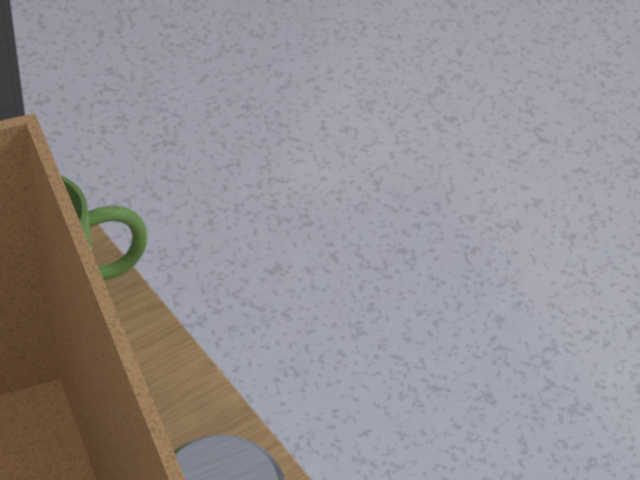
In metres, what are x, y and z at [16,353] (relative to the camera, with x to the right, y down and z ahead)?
(-0.182, 0.068, 0.813)

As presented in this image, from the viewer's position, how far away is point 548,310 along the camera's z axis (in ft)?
6.96

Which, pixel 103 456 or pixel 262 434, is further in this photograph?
pixel 262 434

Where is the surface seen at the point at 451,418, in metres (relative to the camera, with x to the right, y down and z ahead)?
(0.191, 0.259, 1.972)

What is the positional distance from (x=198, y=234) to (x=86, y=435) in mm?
1396

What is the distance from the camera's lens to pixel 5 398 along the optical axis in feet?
2.74

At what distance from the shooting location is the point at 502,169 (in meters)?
2.33

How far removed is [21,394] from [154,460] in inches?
11.23

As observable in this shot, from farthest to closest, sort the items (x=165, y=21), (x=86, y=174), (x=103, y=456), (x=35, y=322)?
(x=165, y=21)
(x=86, y=174)
(x=35, y=322)
(x=103, y=456)

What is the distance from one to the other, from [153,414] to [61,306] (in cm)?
18.9

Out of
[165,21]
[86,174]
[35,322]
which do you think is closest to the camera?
[35,322]

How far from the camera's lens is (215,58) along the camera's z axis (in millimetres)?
2471

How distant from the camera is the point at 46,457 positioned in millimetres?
809

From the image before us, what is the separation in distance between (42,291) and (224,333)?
4.172 ft

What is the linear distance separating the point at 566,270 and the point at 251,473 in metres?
1.57

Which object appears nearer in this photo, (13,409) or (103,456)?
(103,456)

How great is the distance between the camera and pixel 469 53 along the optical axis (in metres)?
2.53

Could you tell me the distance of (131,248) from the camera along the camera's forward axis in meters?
0.87

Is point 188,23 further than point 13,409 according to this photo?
Yes

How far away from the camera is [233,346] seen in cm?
203.4

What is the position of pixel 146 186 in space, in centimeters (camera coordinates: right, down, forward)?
(-28.6, -8.8, 224.4)

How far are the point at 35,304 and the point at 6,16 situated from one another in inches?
9.76

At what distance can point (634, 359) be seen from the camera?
81.35 inches
